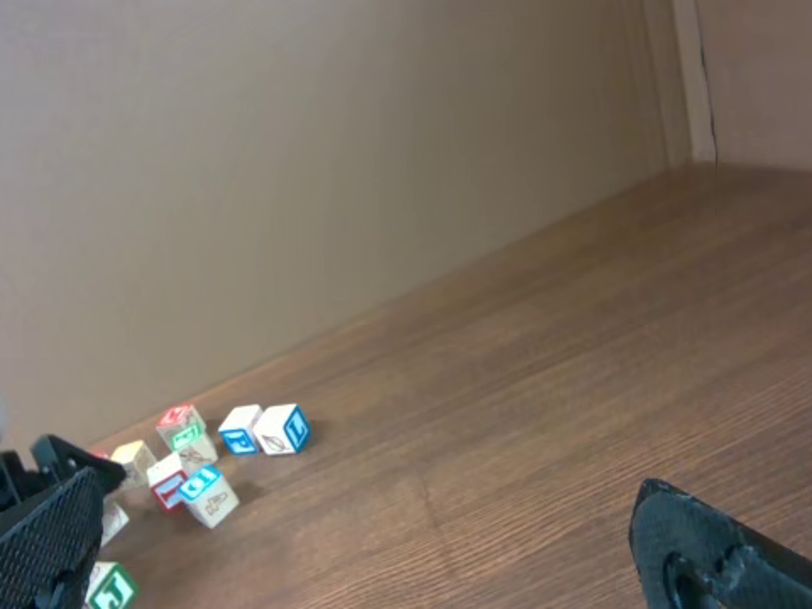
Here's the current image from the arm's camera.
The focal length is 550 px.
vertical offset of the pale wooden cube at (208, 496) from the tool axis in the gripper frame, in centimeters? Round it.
down: 23 centimeters

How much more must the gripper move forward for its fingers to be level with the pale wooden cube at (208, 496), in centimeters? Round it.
24 centimeters

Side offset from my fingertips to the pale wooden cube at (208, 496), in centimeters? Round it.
left: 12 centimeters

